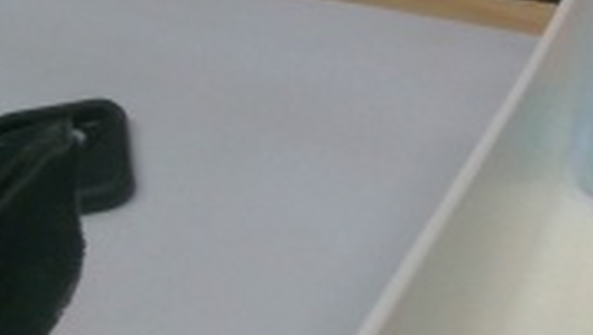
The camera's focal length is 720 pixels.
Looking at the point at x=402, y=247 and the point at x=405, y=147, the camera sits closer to the point at x=402, y=247.
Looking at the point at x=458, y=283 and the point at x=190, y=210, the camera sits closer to the point at x=458, y=283.
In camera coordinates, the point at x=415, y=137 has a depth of 334 millimetres.
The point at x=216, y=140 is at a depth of 341 millimetres.
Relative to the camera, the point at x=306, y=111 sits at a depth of 357 millimetres.
